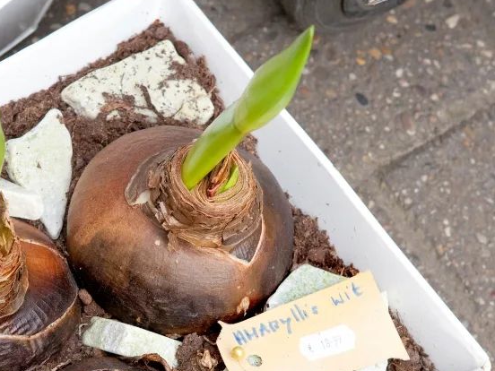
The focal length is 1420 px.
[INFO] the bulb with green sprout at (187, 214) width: 0.090 meters
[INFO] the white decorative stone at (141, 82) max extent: 0.064 meters
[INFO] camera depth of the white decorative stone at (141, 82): 0.643 meters
